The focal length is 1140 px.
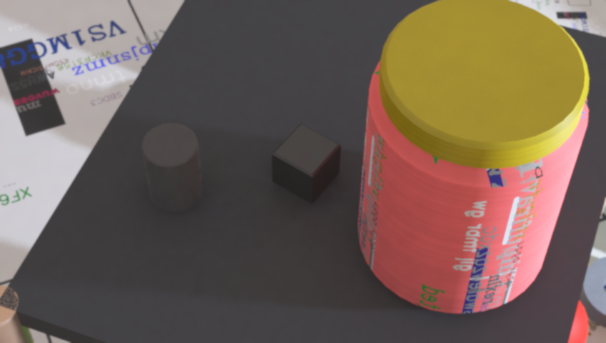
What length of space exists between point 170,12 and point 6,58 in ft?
0.59

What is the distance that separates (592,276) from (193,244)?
57.9 centimetres

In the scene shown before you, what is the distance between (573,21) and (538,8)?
40 mm

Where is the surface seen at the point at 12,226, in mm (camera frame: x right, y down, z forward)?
(-271, 52, 1062)

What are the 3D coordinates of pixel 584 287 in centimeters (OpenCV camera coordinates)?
(24.9, 10.2, 100.5)

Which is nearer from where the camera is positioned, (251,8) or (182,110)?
(182,110)

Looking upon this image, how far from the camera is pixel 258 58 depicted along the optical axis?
0.60 meters

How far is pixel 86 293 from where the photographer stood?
509 mm

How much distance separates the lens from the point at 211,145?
56.1 centimetres

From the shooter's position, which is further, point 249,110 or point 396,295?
point 249,110

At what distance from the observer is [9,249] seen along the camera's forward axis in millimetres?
1047

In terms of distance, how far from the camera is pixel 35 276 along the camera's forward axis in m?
0.51

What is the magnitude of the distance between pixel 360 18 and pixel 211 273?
17.7cm

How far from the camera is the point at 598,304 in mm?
994

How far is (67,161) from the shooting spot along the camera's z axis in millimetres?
1109

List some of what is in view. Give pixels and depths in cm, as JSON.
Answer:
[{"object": "jar", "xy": [469, 151], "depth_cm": 41.4}]

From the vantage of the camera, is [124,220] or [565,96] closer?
[565,96]

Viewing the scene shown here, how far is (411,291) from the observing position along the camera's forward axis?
1.620 ft
